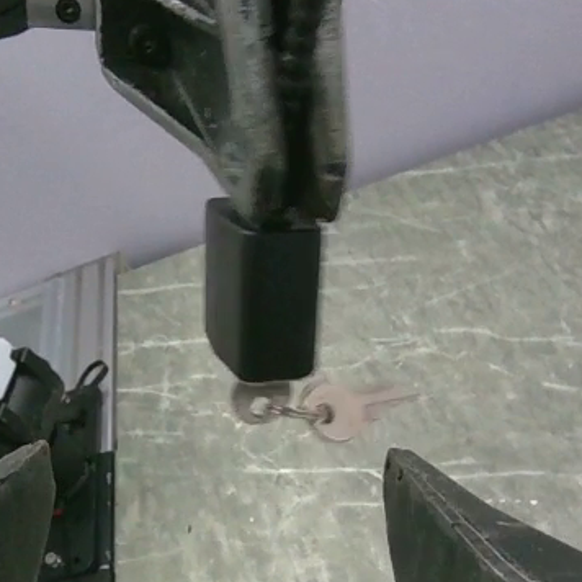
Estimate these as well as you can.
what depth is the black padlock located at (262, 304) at The black padlock located at (262, 304) sits about 137 mm away.
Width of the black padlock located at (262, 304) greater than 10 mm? yes
